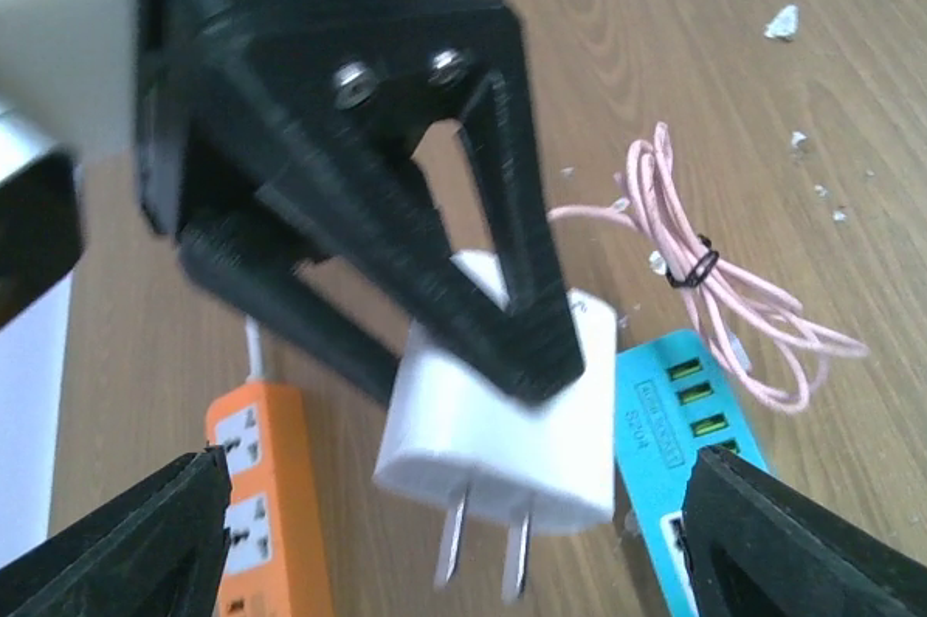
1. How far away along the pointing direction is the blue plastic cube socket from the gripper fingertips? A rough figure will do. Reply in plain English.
Around 5 in to go.
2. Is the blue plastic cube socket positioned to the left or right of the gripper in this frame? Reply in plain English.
Hmm, right.
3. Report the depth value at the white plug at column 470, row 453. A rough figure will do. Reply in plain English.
Maybe 4 in.
